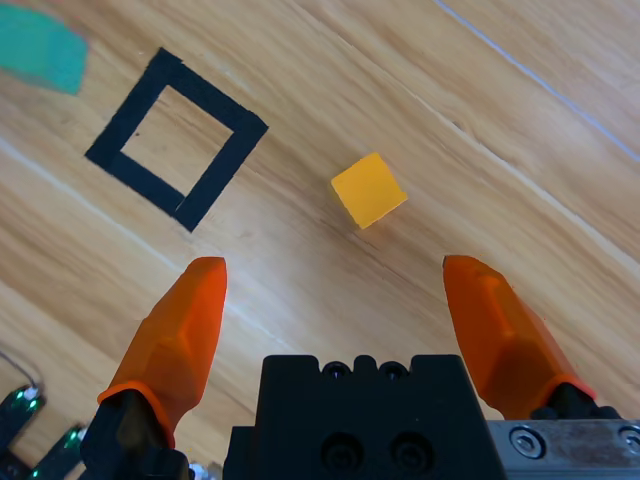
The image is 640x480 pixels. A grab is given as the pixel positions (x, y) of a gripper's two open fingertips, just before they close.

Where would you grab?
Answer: [[330, 216], [395, 170]]

